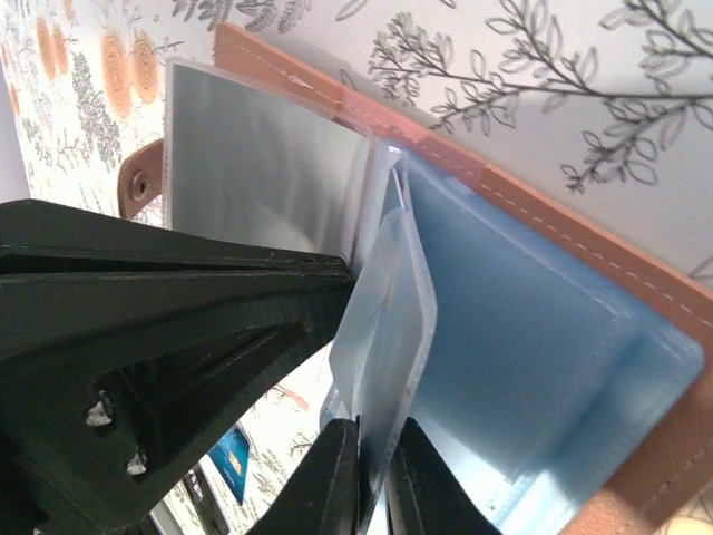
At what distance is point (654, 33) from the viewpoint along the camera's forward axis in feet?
0.223

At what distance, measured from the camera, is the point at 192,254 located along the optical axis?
10.8 cm

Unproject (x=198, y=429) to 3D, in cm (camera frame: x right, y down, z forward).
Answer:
(-3.9, 4.0, 11.7)

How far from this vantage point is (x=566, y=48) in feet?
0.255

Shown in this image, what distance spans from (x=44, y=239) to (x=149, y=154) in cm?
5.9

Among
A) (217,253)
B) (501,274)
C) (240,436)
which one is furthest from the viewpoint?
(240,436)

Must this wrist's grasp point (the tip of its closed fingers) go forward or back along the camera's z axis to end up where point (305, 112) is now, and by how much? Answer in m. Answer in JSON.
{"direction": "forward", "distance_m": 0.027}

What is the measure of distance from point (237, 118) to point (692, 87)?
0.099m

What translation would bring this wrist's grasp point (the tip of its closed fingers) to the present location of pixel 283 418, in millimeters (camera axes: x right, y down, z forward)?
(-33, 24, 91)

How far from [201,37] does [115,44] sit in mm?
94

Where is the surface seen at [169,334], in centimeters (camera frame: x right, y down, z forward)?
(-3.7, 1.3, 9.4)

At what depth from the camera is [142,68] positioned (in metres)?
0.215

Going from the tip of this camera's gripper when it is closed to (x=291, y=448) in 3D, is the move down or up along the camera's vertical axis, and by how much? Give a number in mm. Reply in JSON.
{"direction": "down", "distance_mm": 37}

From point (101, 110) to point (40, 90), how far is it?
159 mm

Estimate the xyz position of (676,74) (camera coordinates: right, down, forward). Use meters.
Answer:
(0.046, -0.028, 0.067)

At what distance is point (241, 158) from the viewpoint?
13.0 cm

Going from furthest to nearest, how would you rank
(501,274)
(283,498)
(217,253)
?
(217,253)
(501,274)
(283,498)

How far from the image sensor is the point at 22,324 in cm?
8.0

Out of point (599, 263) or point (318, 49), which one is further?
point (318, 49)

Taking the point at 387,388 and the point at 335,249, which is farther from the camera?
the point at 335,249

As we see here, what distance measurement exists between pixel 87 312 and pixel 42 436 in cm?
2.3

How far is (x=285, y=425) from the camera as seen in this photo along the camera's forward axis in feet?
0.612

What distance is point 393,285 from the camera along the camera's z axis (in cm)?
9.6

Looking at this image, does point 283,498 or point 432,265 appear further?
point 432,265

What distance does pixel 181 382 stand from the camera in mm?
124

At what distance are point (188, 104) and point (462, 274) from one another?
0.270ft

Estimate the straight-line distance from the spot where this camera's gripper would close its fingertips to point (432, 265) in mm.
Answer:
37
